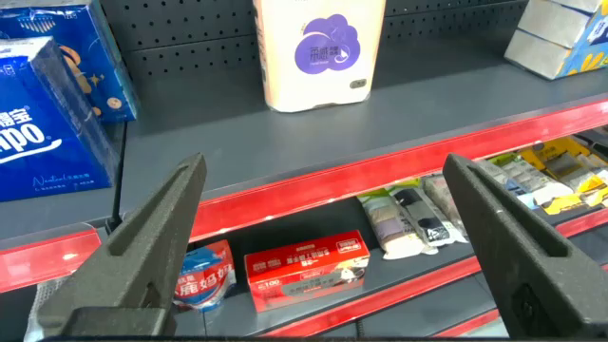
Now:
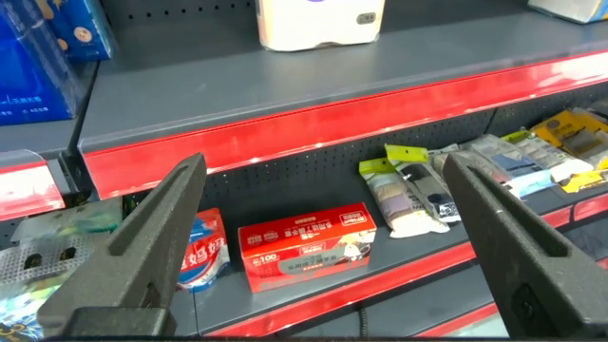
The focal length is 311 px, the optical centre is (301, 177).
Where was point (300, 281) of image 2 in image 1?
[301, 302]
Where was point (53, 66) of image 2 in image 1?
[98, 146]
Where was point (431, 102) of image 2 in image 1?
[413, 162]
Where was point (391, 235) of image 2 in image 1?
[384, 257]
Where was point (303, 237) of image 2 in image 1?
[303, 263]
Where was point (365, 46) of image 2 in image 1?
[358, 104]
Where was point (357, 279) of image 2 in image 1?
[353, 299]
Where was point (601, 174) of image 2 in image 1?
[581, 197]
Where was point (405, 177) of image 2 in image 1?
[397, 201]
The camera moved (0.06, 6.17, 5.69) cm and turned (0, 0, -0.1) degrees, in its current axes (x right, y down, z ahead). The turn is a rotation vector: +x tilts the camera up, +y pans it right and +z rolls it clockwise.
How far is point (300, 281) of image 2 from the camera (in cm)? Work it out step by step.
Match in image 1: (301, 302)
Lens distortion: small
Without the rotation = (301, 302) rotated by (0, 0, 0.1) degrees = (301, 302)
Shift in y = 302 - 281 = 21 px
Pixels from centre = 302 - 177 = 125 px
Depth = (focal length * move down - pixels from centre * move ahead) / shift = (311 * 6.17 - 125 * 5.69) / 21 = (1918.87 - 711.25) / 21 = 1207.62 / 21 = 57.5 cm
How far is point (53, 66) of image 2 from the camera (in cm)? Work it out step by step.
Match in image 1: (98, 146)
Lens distortion: small
Without the rotation = (98, 146) rotated by (0, 0, 0.1) degrees = (98, 146)
Shift in y = 146 - 66 = 80 px
Pixels from centre = 146 - 177 = -31 px
Depth = (focal length * move down - pixels from centre * move ahead) / shift = (311 * 6.17 - (-31) * 5.69) / 80 = (1918.87 - (-176.39)) / 80 = 2095.26 / 80 = 26.2 cm
